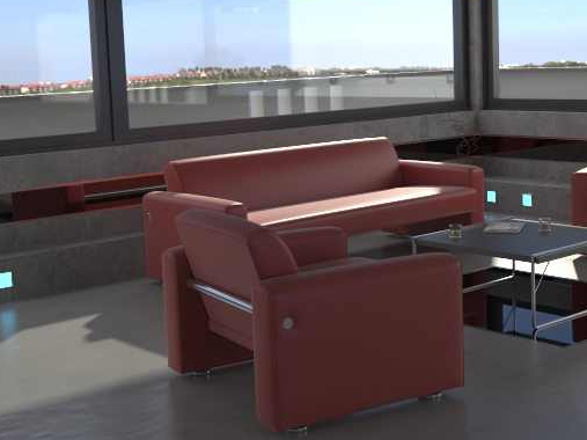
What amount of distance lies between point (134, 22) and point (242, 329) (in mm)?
3943

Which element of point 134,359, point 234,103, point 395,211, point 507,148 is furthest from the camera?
point 507,148

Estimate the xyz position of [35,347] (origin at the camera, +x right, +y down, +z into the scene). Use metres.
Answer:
(-1.49, 0.73, 5.95)

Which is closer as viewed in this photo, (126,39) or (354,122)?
(126,39)

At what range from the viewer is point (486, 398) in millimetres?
4804

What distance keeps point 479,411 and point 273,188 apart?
3527 millimetres

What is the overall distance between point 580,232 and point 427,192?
1.58 meters

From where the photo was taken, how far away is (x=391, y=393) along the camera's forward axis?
4.64 meters

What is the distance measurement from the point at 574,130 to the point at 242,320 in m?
5.84

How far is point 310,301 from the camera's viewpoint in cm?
436

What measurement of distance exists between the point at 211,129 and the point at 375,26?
219 centimetres

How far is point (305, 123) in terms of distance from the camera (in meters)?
9.24

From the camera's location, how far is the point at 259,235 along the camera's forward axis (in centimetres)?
443

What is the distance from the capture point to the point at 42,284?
24.0 ft

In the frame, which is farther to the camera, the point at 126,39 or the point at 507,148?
the point at 507,148

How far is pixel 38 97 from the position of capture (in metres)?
7.63

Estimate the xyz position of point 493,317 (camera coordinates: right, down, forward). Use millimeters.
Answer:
(1208, 588, 6220)

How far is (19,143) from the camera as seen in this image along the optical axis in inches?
296

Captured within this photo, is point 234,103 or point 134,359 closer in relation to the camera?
point 134,359

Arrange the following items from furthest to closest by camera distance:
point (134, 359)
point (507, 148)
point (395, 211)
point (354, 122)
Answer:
point (507, 148) > point (354, 122) > point (395, 211) > point (134, 359)

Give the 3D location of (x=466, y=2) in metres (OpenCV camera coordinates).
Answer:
(1.78, -2.24, 10.50)

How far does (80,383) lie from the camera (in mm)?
5267

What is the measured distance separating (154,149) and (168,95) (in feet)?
1.67
